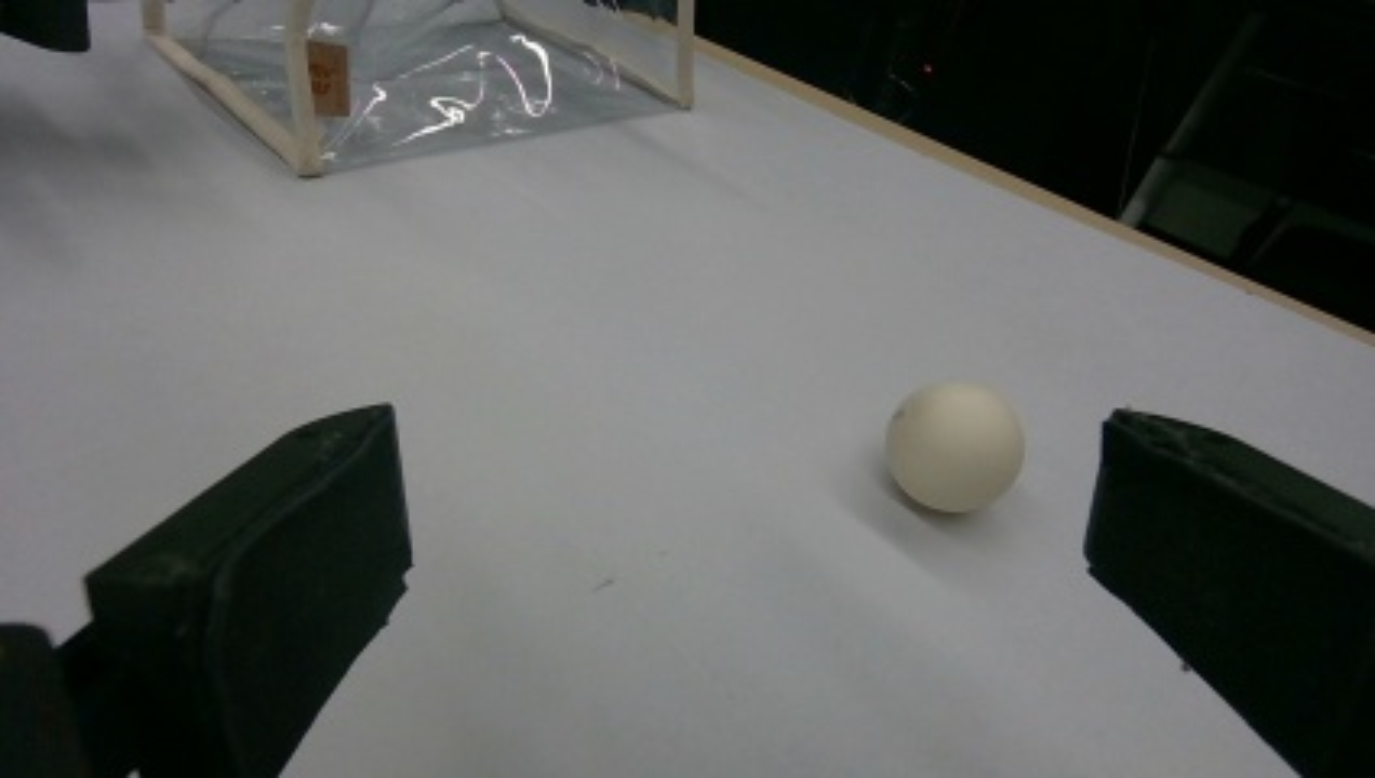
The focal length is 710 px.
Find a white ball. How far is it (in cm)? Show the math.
Location: (958, 445)
Opposite edges: (886, 447), (1023, 447)
Size in pixels = 1023 − 886 = 137 px
Real size ≈ 3.8 cm
Distance = focal length × real size / size in pixels = 710 × 3.8 / 137 = 19.7 cm
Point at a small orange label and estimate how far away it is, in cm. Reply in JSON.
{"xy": [325, 56], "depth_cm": 31.6}
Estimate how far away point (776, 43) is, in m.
1.62
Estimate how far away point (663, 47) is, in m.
0.56
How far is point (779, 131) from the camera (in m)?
0.46
